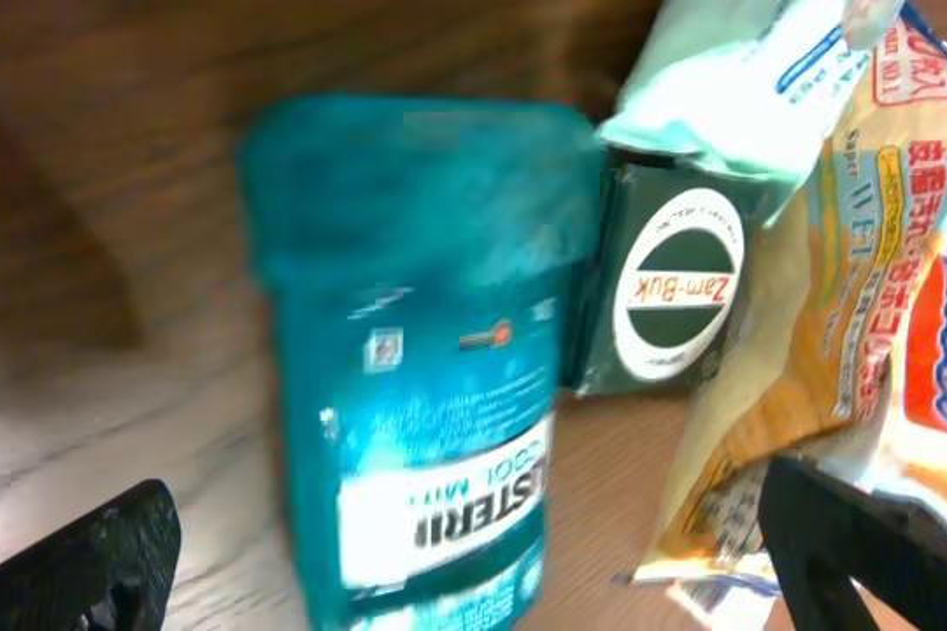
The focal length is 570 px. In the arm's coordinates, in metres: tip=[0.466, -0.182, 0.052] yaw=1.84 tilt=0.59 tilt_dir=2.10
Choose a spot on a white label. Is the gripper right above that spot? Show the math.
White label: at (381, 351)
Spot straight below the gripper: (383, 452)
Gap right in the image: about 0.001 m
Gap up in the image: about 0.023 m
Image right, in the arm's axes = (cos(yaw), sin(yaw)) = (cos(1.84), sin(1.84)) = (-0.266, 0.964)
Image up, in the arm's axes = (-sin(yaw), cos(yaw)) = (-0.964, -0.266)
Move = gap right * image right + gap up * image up = 0.001 * (-0.266, 0.964) + 0.023 * (-0.964, -0.266) = (-0.022, -0.005) m
Goal = tip + move = (0.466, -0.182) + (-0.022, -0.005) = (0.444, -0.187) m
Length of the move = sqrt((-0.022)^2 + (-0.005)^2) = 0.023 m
Lined up (within 0.02 m)? 0.023 >= 0.02, so no
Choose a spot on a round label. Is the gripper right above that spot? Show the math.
Round label: at (669, 279)
Spot straight below the gripper: (383, 452)
Gap right in the image: about 0.093 m
Gap up in the image: about 0.024 m
Image right, in the arm's axes = (cos(yaw), sin(yaw)) = (cos(1.84), sin(1.84)) = (-0.266, 0.964)
Image up, in the arm's axes = (-sin(yaw), cos(yaw)) = (-0.964, -0.266)
Move = gap right * image right + gap up * image up = 0.093 * (-0.266, 0.964) + 0.024 * (-0.964, -0.266) = (-0.048, 0.083) m
Goal = tip + move = (0.466, -0.182) + (-0.048, 0.083) = (0.418, -0.099) m
Length of the move = sqrt((-0.048)^2 + 0.083^2) = 0.096 m
Lined up (within 0.02 m)? 0.096 >= 0.02, so no
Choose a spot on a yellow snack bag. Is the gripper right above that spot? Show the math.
Yellow snack bag: at (881, 300)
Spot straight below the gripper: (383, 452)
Gap right in the image: about 0.132 m
Gap up in the image: about 0.022 m
Image right, in the arm's axes = (cos(yaw), sin(yaw)) = (cos(1.84), sin(1.84)) = (-0.266, 0.964)
Image up, in the arm's axes = (-sin(yaw), cos(yaw)) = (-0.964, -0.266)
Move = gap right * image right + gap up * image up = 0.132 * (-0.266, 0.964) + 0.022 * (-0.964, -0.266) = (-0.056, 0.121) m
Goal = tip + move = (0.466, -0.182) + (-0.056, 0.121) = (0.410, -0.061) m
Length of the move = sqrt((-0.056)^2 + 0.121^2) = 0.133 m
Lined up (within 0.02 m)? 0.133 >= 0.02, so no
